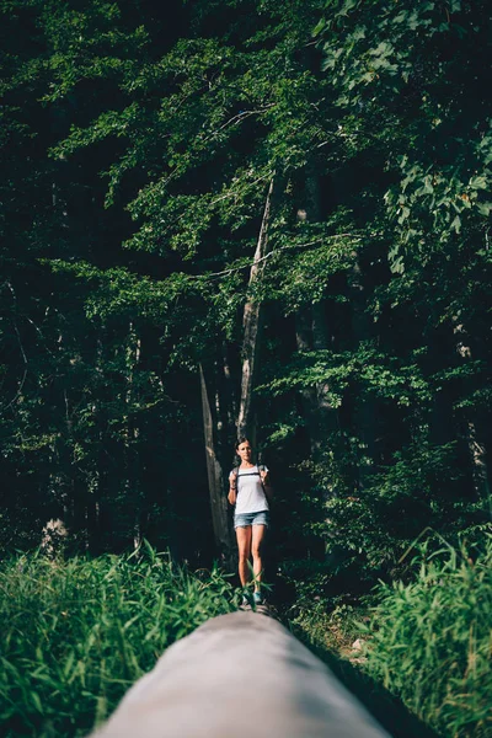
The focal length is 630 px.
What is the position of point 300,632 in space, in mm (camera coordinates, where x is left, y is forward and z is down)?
(-521, 6008, 2513)

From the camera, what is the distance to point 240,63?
32.1ft

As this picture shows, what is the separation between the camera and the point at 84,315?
40.6 ft

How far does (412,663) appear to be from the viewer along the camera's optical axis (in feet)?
12.5

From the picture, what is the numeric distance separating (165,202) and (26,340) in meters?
4.20

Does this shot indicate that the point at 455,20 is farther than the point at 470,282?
No

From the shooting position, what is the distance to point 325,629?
28.1 feet

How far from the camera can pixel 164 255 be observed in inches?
418

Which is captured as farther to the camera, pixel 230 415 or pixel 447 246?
pixel 230 415

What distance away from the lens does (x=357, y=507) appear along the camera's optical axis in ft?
30.9

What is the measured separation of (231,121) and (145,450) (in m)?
6.88

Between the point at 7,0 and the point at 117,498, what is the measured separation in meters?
9.63

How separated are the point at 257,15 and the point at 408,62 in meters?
5.71

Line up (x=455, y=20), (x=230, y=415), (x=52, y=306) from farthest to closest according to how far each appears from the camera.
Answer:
(x=230, y=415)
(x=52, y=306)
(x=455, y=20)

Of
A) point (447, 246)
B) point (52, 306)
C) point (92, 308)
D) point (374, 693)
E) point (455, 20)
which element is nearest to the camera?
point (374, 693)

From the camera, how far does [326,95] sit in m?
9.70

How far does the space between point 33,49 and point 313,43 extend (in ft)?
20.6

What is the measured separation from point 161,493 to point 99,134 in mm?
7678

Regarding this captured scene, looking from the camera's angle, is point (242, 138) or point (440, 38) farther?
point (242, 138)

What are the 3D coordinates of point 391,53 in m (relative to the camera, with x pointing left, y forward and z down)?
(-1.42, 6.16, -3.08)

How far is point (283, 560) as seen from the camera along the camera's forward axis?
35.7 feet

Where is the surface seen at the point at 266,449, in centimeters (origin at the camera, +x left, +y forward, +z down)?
(-40, 1245, 159)

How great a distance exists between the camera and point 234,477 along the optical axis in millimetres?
7805
